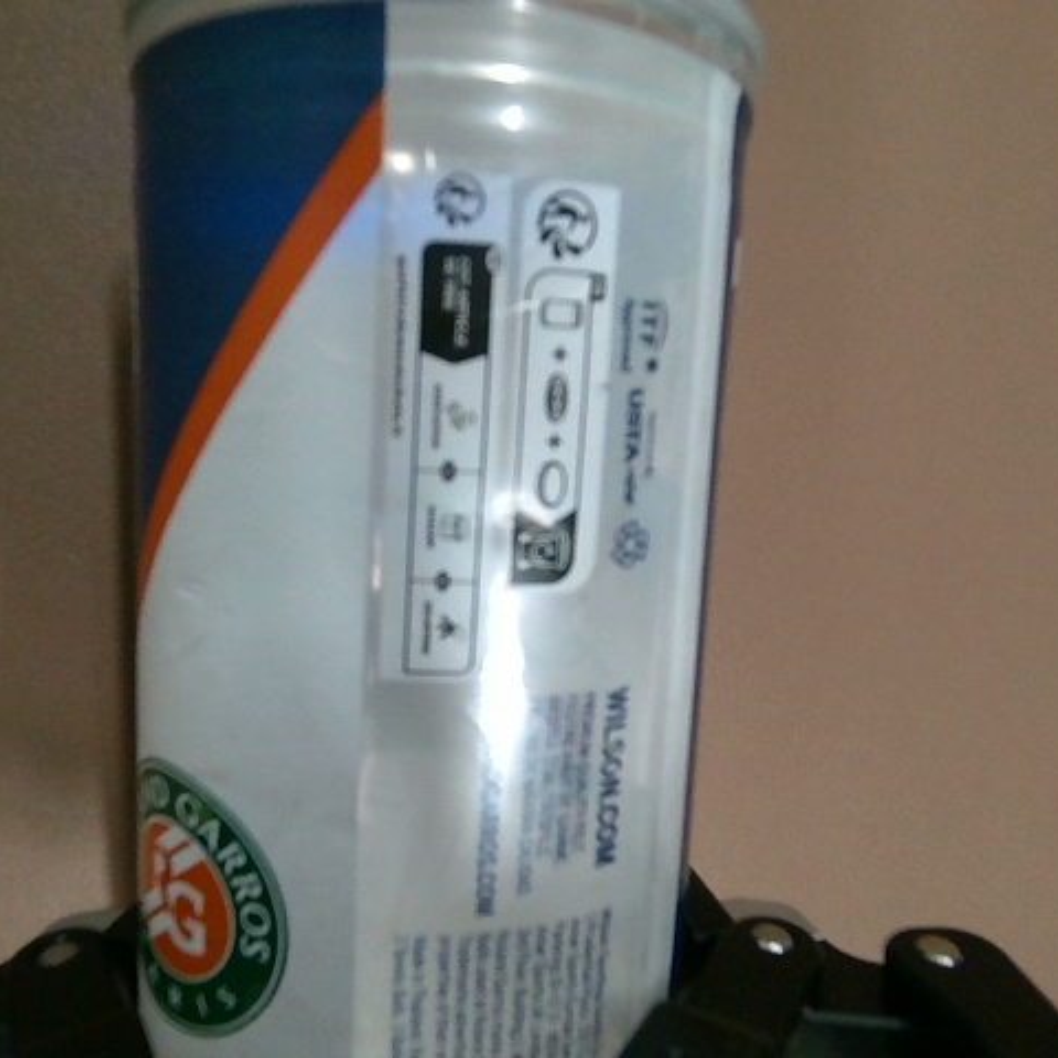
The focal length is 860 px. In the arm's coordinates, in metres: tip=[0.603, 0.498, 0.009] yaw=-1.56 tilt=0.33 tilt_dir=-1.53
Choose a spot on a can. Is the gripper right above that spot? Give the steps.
Can: pixel (437, 221)
Where the gripper would land: (421, 816)
Offset right in the image ≈ -0.019 m
Offset up in the image ≈ 0.098 m
Image right, in the arm's axes = (cos(yaw), sin(yaw)) = (cos(-1.56), sin(-1.56)) = (0.011, -1.000)
Image up, in the arm's axes = (-sin(yaw), cos(yaw)) = (1.000, 0.011)
Move = offset right × image right + offset up × image up = -0.019 × (0.011, -1.000) + 0.098 × (1.000, 0.011) = (0.098, 0.020) m
Goal = tip + move = (0.603, 0.498) + (0.098, 0.020) = (0.701, 0.518) m
Length of the move = √(0.098² + 0.020²) = 0.100 m
Lined up (within 0.02 m)? 0.100 ≥ 0.02, so no
